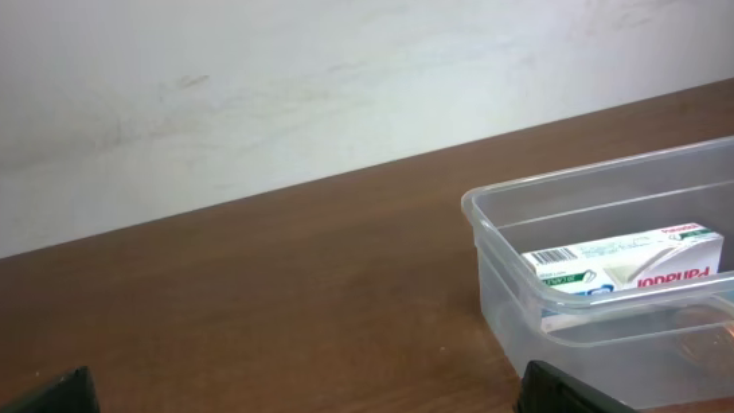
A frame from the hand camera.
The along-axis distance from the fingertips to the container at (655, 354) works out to 100mm.
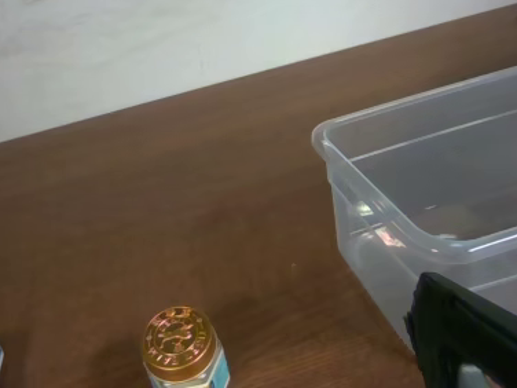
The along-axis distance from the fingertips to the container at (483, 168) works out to 225mm.
